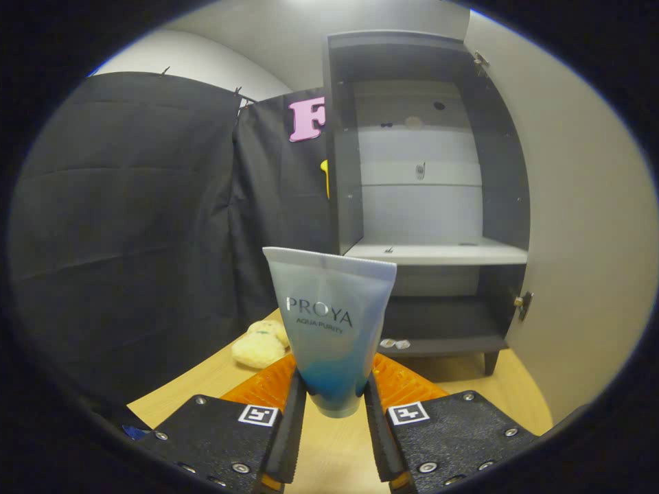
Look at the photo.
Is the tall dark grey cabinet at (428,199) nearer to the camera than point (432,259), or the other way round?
Going with point (432,259).
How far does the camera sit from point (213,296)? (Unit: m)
That's 0.852 metres.
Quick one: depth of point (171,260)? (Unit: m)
I'd estimate 0.712 metres.
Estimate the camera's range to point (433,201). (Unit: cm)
Point (433,201) sits about 55.9 centimetres away.
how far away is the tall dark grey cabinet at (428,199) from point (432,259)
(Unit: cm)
Roughly 30.4 centimetres.
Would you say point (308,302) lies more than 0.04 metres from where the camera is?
yes
